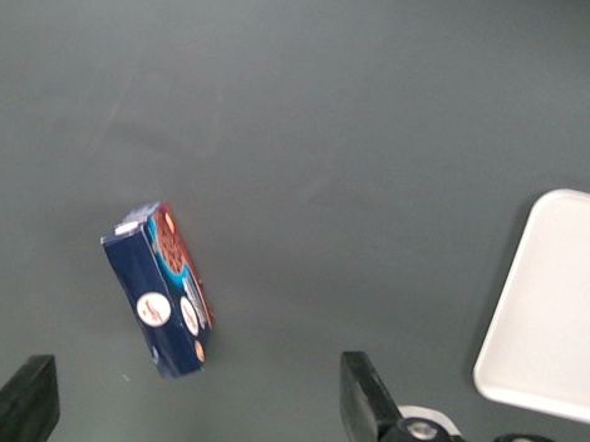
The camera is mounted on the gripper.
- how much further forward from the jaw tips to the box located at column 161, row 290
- It's 0.278 meters.
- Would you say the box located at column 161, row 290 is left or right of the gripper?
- My answer: left.
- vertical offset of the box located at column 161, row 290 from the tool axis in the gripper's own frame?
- Move 0.081 meters down.
